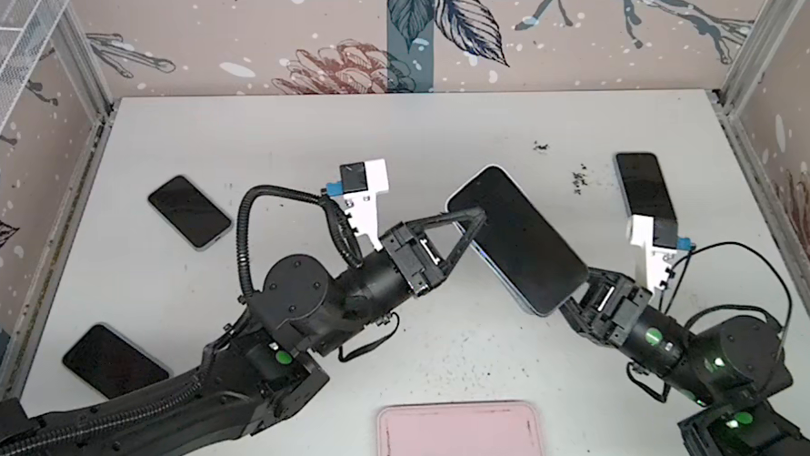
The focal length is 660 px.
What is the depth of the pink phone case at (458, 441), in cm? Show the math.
Real size ≈ 20.5 cm
Opposite edges: (376, 444), (541, 438)
Apparent size = √((541 − 376)² + (444 − 438)²) = 165 px
Depth = focal length × real size / apparent size = 660 × 20.5 / 165 = 82.0 cm
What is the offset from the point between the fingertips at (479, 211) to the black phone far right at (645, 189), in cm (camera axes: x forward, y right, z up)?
45.6, 34.5, -0.1
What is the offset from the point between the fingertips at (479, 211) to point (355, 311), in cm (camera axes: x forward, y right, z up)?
-3.4, -12.2, -9.1
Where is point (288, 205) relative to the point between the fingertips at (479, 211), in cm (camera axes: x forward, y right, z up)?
0.2, -18.9, 0.6
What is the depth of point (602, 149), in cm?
117.7
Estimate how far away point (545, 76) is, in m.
1.265
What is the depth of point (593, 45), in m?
1.223
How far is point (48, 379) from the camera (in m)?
0.906
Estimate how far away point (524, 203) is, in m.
0.658
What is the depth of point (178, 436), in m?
0.513
